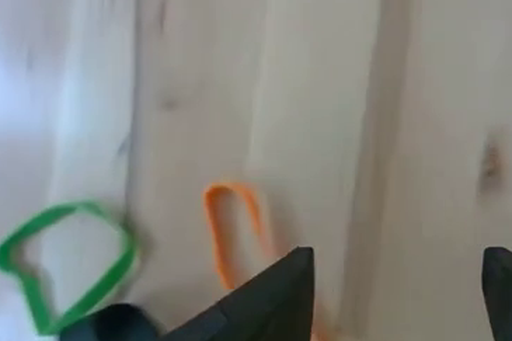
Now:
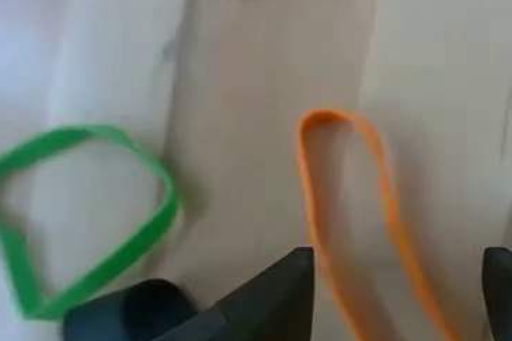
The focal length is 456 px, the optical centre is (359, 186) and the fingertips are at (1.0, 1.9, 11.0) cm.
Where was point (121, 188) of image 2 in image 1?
[97, 243]
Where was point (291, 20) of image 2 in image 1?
[197, 123]
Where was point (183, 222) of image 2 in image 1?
[139, 264]
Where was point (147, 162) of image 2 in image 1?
[112, 225]
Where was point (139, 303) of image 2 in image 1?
[107, 320]
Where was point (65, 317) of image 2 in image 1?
[61, 332]
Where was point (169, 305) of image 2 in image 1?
[133, 320]
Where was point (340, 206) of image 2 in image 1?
[235, 250]
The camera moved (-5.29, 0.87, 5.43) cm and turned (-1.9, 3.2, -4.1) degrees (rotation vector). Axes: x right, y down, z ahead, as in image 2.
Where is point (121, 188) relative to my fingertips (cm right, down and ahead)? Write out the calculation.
In image 1: (97, 243)
Lens distortion: small
With the camera's turn undone = (97, 243) rotated by (1.9, -3.2, 4.1) degrees = (60, 209)
Shift in x = 60 - 121 = -61 px
Pixels from centre = 60 - 359 = -299 px
Depth = (focal length * move right - pixels from centre * move ahead) / shift = (456 * (-5.29) - (-299) * 5.43) / (-61) = (-2412.24 - (-1623.57)) / (-61) = -788.67 / (-61) = 12.9 cm
Right of the camera = (x - centre x) * depth / focal length = (121 - 359) * 12.9 / 456 = -6.7 cm
Down from the camera = (y - centre y) * depth / focal length = (188 - 186) * 12.9 / 456 = 0.1 cm
Offset = (right, down, depth) - fingertips = (-6.7, 0.1, 12.9) - (1.0, 1.9, 11.0) = (-7.7, -1.8, 1.9) cm
If I closed now, would that point be between the fingertips? no
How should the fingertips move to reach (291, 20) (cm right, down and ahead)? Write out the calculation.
In image 1: (197, 123)
Lens distortion: small
With the camera's turn undone = (197, 123) rotated by (1.9, -3.2, 4.1) degrees = (172, 93)
Shift in x = 172 - 291 = -119 px
Pixels from centre = 172 - 359 = -187 px
Depth = (focal length * move right - pixels from centre * move ahead) / shift = (456 * (-5.29) - (-187) * 5.43) / (-119) = (-2412.24 - (-1015.41)) / (-119) = -1396.83 / (-119) = 11.7 cm
Right of the camera = (x - centre x) * depth / focal length = (291 - 359) * 11.7 / 456 = -1.7 cm
Down from the camera = (y - centre y) * depth / focal length = (20 - 186) * 11.7 / 456 = -4.3 cm
Offset = (right, down, depth) - fingertips = (-1.7, -4.3, 11.7) - (1.0, 1.9, 11.0) = (-2.7, -6.2, 0.7) cm
If I closed now, would that point be between the fingertips? no
